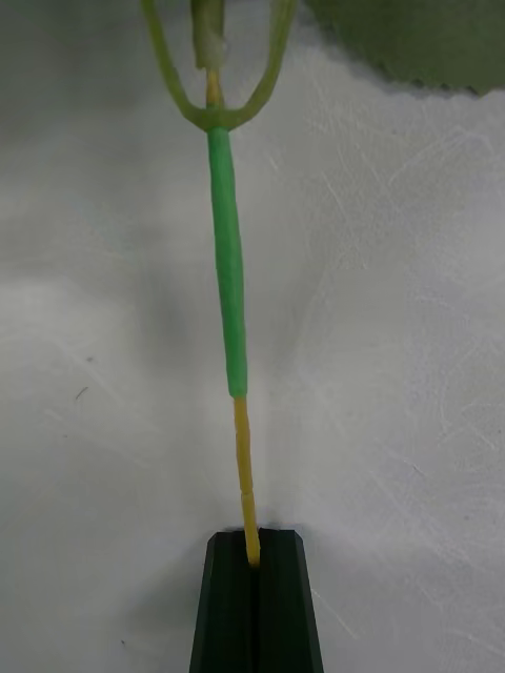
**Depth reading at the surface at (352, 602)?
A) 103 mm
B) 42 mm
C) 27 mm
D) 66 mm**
A)

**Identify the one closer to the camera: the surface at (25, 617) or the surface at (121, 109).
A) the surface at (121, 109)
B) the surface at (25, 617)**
A)

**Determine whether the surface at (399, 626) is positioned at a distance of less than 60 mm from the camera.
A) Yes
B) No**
B)

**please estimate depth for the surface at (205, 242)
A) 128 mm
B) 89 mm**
B)

